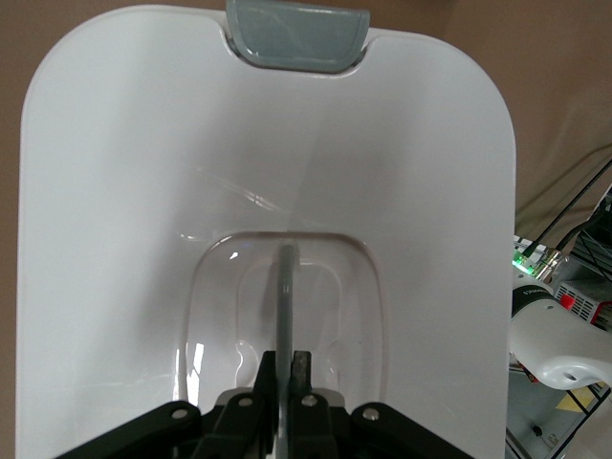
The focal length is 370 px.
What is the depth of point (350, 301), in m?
0.206
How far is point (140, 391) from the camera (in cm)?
18.4
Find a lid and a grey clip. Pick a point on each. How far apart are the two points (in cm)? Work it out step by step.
Lid: pixel (123, 191), depth ≈ 17.8 cm
Grey clip: pixel (295, 38), depth ≈ 16.8 cm
Difference in the image plane ≈ 10.8 cm
Depth difference = 17.8 − 16.8 = 1.0 cm
Distance = √(difference in the image plane² + depth difference²) = √(10.8² + 1.0²) = 10.8 cm
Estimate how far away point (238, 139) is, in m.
0.182
